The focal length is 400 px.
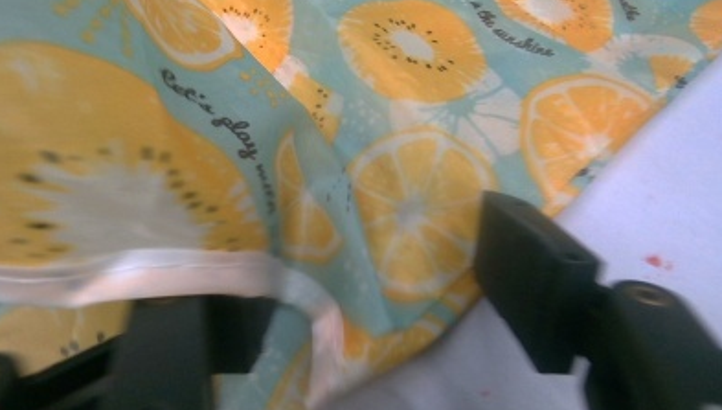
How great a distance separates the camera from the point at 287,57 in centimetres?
12.9

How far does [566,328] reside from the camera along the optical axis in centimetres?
7.1

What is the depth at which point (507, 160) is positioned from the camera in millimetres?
108

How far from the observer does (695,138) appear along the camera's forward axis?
0.429 feet

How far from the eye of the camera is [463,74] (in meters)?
0.13

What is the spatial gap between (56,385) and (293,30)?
0.12m

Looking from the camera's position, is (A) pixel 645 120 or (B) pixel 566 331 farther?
(A) pixel 645 120

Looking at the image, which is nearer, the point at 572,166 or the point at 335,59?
the point at 572,166

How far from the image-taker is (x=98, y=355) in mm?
64

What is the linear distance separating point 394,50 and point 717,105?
110 millimetres

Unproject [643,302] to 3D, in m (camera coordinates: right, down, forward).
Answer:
(0.046, 0.016, 0.065)

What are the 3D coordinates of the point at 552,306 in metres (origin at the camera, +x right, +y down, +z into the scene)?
(0.034, 0.018, 0.071)

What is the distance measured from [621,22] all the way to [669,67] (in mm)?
27

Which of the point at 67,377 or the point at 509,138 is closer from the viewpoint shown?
the point at 67,377

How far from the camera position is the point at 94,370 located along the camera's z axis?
0.06 metres

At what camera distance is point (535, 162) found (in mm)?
108

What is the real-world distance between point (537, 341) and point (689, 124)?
109mm

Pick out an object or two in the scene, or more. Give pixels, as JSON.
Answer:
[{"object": "white strap", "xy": [190, 271]}]
